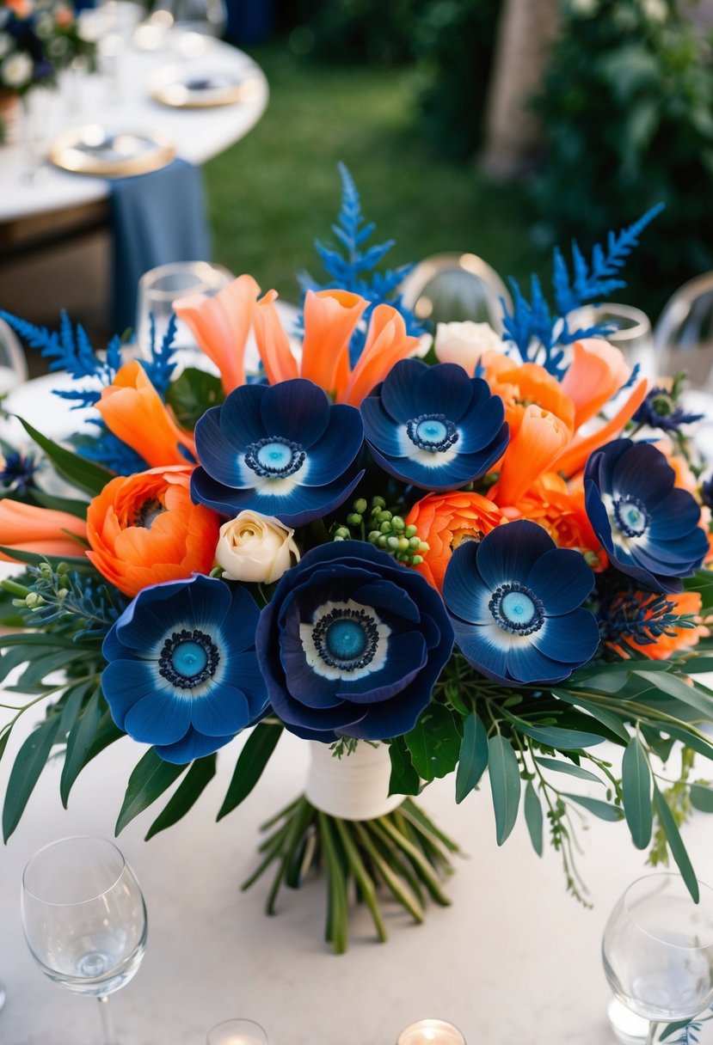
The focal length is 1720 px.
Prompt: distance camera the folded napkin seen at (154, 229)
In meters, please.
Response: 3.906 meters

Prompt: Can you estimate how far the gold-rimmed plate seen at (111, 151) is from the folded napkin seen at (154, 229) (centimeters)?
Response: 20.3 centimeters

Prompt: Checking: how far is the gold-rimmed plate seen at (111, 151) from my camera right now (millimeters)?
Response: 3801 millimeters

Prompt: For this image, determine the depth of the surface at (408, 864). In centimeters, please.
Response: 217.1 centimeters

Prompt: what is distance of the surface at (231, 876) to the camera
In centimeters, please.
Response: 217.9 centimeters

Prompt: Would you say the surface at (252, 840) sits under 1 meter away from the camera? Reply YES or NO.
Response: NO

